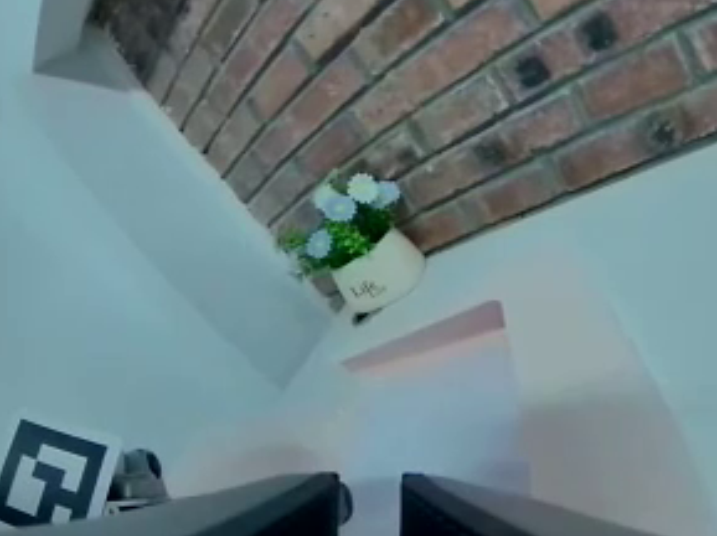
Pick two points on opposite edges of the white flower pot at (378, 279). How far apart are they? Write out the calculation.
Actual size ≈ 11.7 cm
Edge pixels: (346, 300), (416, 249)
Size in pixels = √((416 − 346)² + (300 − 249)²) = 87 px
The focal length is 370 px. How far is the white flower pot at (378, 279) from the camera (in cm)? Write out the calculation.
Distance from the camera = focal length × actual size / size in pixels = 370 × 11.7 / 87 = 49.8 cm
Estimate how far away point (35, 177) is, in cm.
53.5
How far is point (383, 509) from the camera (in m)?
0.241
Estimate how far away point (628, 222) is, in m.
0.304
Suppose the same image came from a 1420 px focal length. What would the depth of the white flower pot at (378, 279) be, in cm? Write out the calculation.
Distance from the camera = focal length × actual size / size in pixels = 1420 × 11.7 / 87 = 191.0 cm
